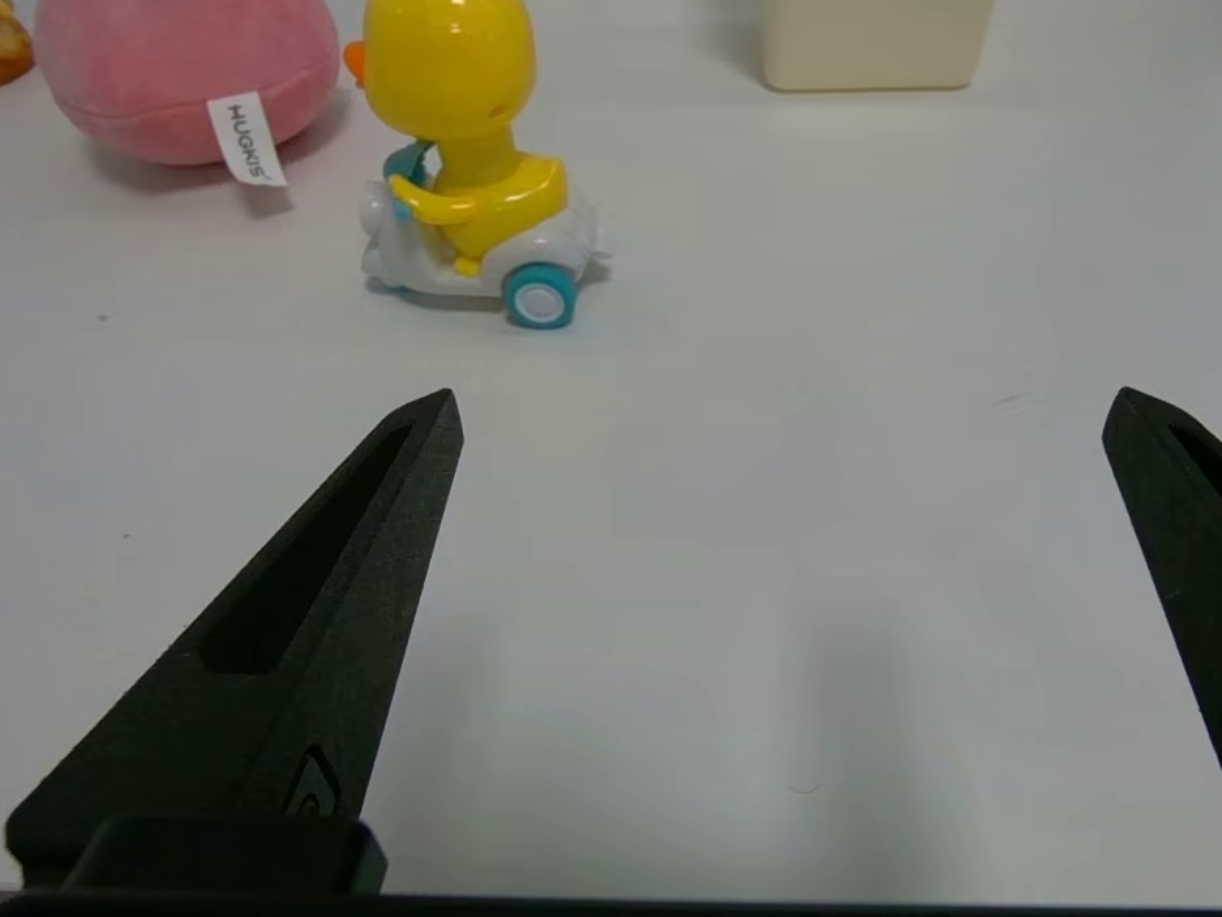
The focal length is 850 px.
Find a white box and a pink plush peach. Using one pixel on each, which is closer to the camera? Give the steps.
White box: pixel (875, 31), depth ≈ 41.9 cm
Pink plush peach: pixel (185, 58), depth ≈ 34.2 cm
Depths: 34.2 < 41.9
Answer: pink plush peach
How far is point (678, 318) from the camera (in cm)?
31.7
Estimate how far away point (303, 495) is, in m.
0.26
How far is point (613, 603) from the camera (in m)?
0.23
